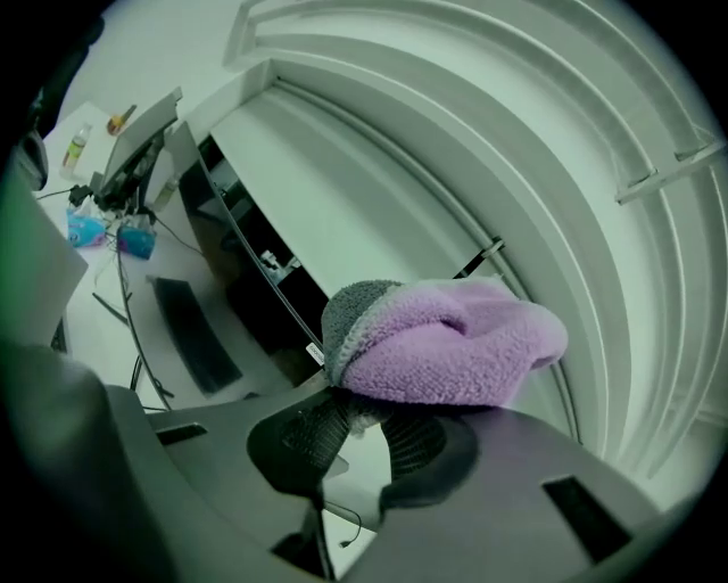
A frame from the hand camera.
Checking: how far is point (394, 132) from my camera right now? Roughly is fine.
23 inches
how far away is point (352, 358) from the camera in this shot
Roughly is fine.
3 inches
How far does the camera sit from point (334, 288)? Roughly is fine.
24 inches
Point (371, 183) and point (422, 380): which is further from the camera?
point (371, 183)
